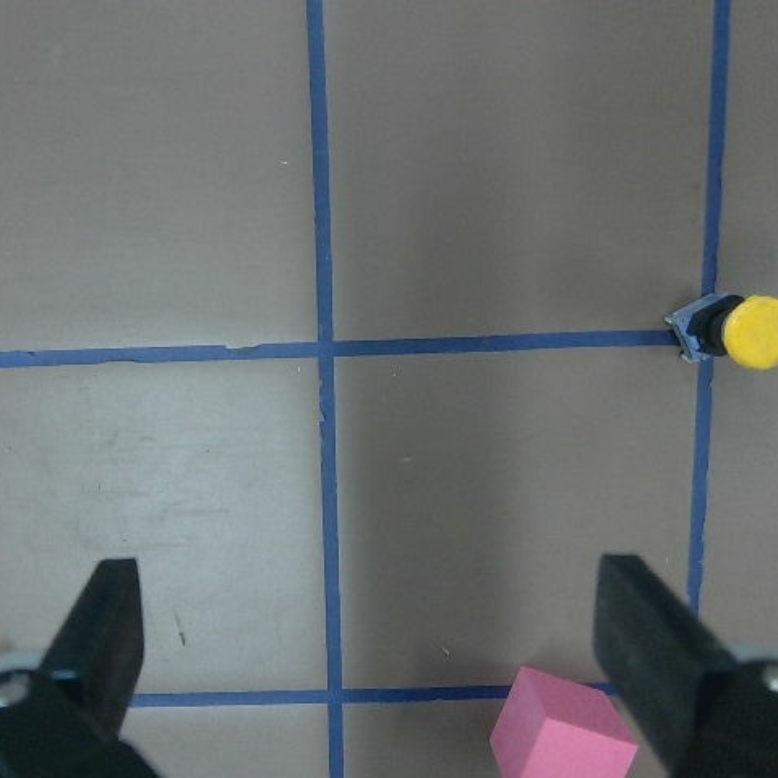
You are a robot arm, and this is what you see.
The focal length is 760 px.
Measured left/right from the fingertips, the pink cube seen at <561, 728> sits 0.132 m right.
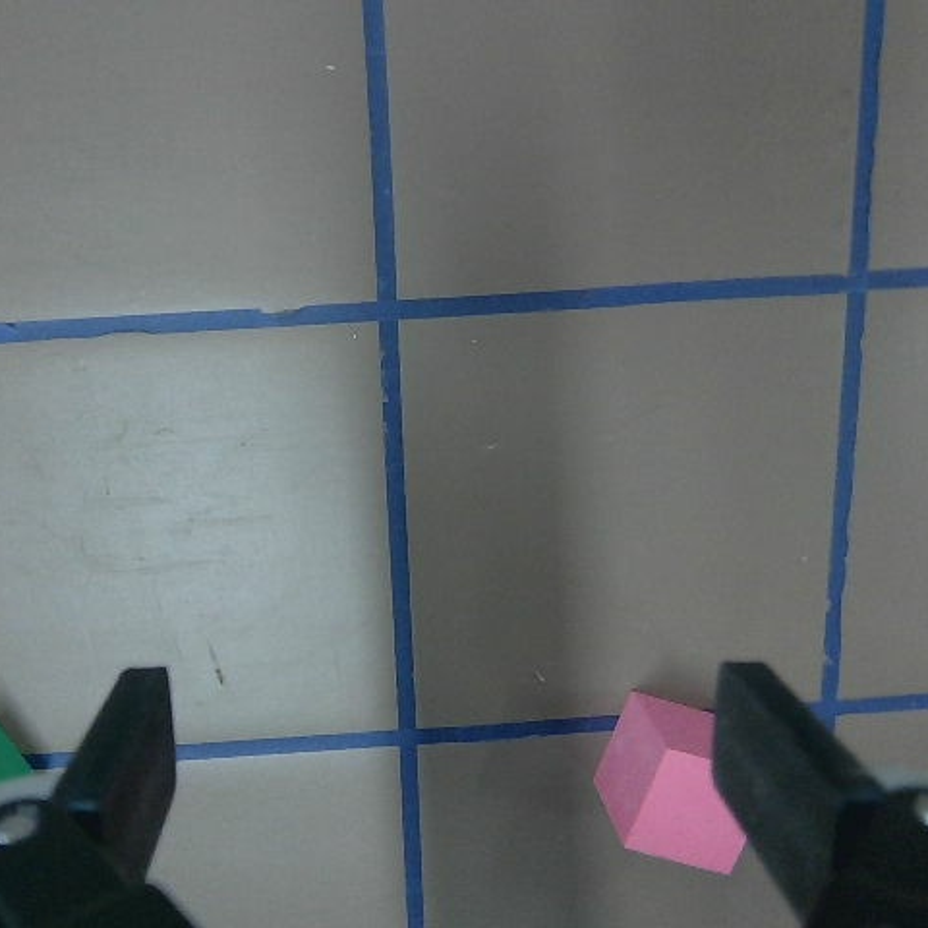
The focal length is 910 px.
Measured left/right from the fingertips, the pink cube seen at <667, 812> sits 0.130 m right.
